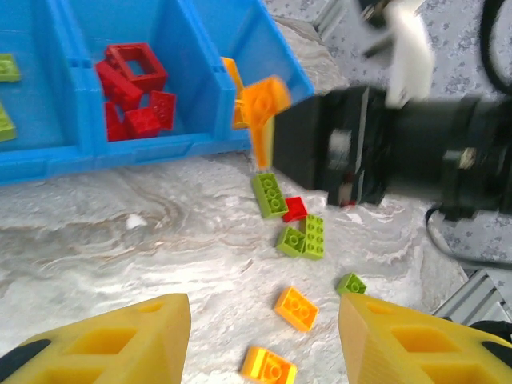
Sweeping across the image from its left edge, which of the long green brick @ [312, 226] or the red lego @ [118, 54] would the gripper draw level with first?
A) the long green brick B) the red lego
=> B)
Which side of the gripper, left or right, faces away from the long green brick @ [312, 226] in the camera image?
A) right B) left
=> B)
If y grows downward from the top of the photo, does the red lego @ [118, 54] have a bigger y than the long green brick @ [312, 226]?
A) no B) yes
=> A)
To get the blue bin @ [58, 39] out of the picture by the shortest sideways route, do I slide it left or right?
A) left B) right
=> A)
